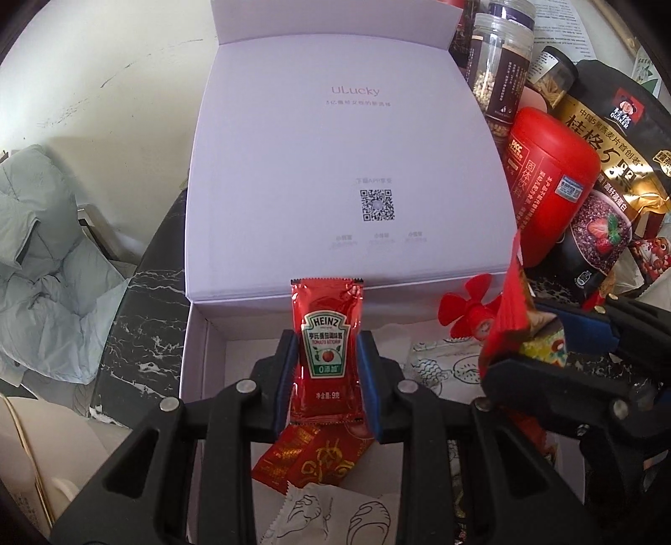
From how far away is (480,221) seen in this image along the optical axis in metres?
0.147

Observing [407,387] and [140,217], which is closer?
[407,387]

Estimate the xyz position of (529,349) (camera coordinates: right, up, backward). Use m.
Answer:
(0.059, -0.023, -0.055)

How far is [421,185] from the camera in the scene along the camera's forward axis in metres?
0.145

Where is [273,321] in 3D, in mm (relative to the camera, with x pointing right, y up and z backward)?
(-33, -33, -155)

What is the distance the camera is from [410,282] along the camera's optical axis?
14.1 centimetres

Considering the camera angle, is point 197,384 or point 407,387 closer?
point 407,387

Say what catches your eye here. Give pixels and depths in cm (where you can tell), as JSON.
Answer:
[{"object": "red canister", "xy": [545, 185]}, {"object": "ketchup packet", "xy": [326, 348], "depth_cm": 11.7}, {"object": "red sachet", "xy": [310, 457], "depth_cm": 10.7}, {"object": "open box", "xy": [197, 336], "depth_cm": 13.0}, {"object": "raised lid", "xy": [348, 147], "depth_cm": 14.4}, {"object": "black oat bag", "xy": [621, 126]}]

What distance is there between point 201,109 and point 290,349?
6.66 inches

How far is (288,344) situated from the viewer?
10.5cm

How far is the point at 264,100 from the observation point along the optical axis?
145 mm

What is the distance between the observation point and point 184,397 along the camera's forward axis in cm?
10.1

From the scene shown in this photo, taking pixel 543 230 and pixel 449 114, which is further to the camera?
pixel 543 230

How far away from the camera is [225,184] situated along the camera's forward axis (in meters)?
0.136

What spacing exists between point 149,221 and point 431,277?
62.1 cm

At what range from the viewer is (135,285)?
204 millimetres

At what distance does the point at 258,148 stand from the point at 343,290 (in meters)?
0.098

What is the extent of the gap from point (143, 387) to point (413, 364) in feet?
0.649
